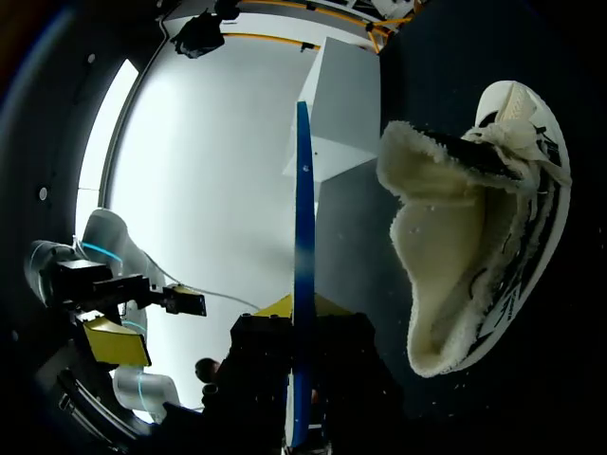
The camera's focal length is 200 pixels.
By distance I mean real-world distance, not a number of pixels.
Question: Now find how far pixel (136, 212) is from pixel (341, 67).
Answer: approximately 189 centimetres

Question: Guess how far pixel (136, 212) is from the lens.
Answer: approximately 132 centimetres

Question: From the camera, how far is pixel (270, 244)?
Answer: approximately 158 centimetres

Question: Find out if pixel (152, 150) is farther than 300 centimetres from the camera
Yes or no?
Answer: no

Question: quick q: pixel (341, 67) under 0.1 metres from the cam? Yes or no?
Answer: no

